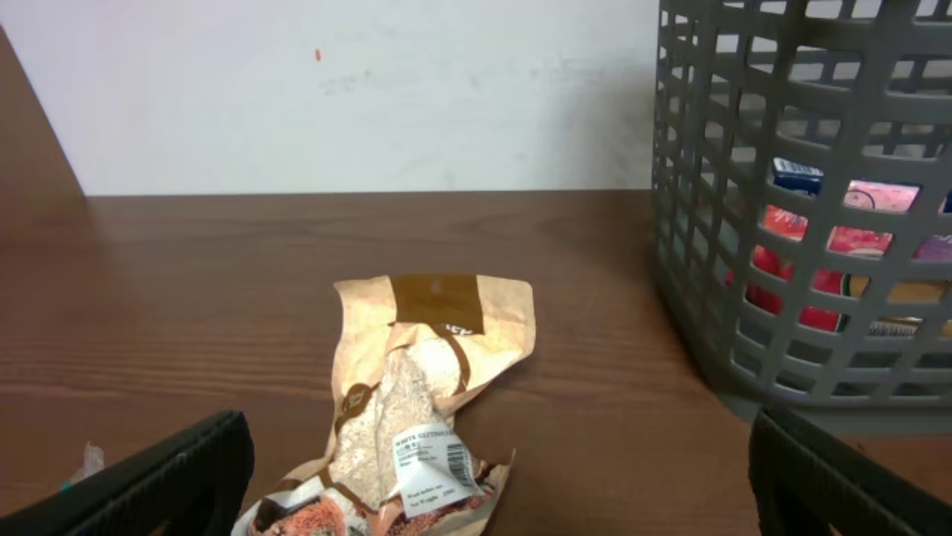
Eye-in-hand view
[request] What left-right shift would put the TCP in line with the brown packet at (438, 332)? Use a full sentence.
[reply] The left-right offset of the brown packet at (438, 332) with respect to the end effector is 28 mm to the left.
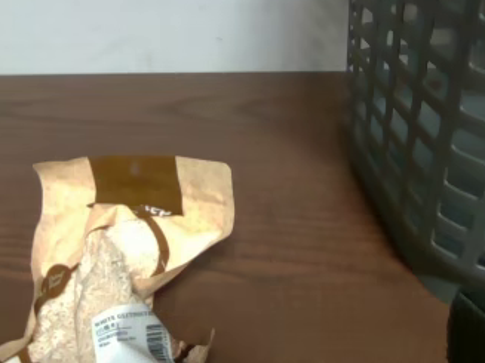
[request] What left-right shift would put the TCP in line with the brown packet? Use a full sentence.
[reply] The left-right offset of the brown packet with respect to the end effector is 28 mm to the left.
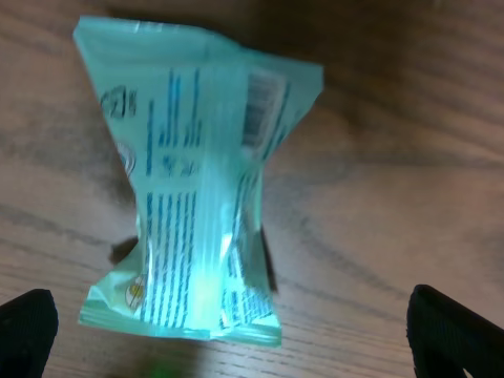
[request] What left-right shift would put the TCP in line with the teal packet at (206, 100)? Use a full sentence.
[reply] The left-right offset of the teal packet at (206, 100) with respect to the end effector is 2 mm to the left.
